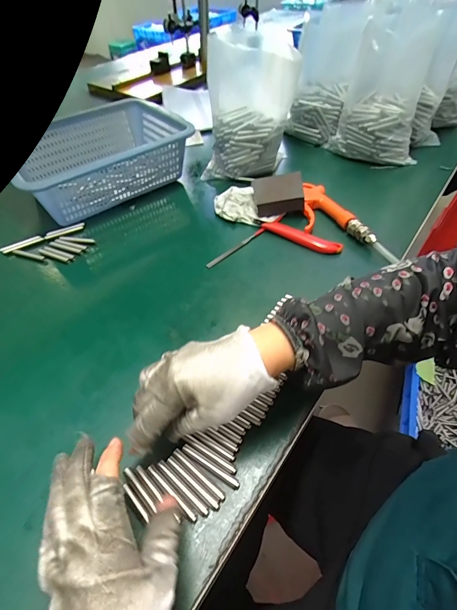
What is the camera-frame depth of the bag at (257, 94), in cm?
56.8
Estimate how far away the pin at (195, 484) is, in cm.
27.9
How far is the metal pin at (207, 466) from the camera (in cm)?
28.7
